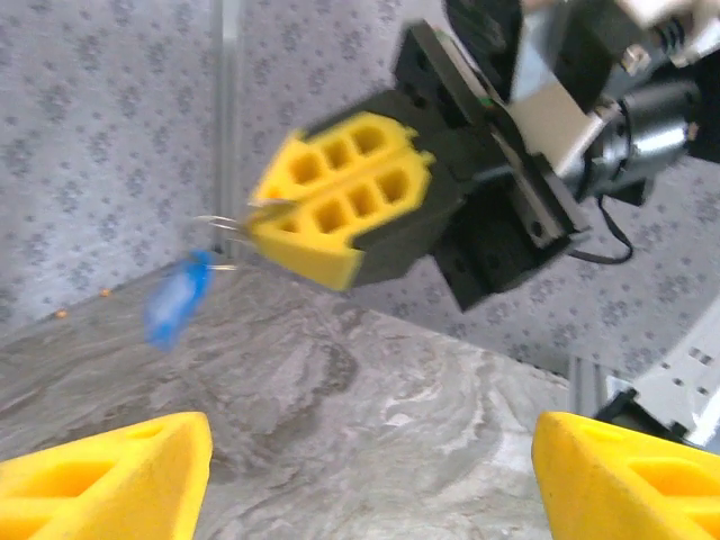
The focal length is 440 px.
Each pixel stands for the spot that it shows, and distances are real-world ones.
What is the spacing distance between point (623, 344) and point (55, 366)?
0.830 m

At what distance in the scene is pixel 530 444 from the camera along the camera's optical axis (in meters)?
0.553

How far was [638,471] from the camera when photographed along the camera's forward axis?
0.069 metres

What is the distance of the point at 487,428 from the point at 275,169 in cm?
51.7

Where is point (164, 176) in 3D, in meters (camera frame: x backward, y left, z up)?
(-0.793, 0.363, 0.171)

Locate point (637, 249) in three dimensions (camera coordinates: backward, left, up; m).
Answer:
(-0.660, -0.410, 0.032)

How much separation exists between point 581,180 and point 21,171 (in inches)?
26.59

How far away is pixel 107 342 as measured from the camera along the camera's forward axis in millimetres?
613

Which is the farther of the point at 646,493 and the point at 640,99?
the point at 640,99

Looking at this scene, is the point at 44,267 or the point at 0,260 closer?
the point at 0,260

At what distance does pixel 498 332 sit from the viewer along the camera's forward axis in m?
0.795

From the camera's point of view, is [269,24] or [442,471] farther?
[269,24]

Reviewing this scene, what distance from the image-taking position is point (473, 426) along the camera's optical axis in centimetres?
56.8

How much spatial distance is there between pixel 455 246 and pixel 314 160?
0.228 ft

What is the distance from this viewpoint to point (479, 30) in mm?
126

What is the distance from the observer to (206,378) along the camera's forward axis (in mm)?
576

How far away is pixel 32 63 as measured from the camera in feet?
1.805
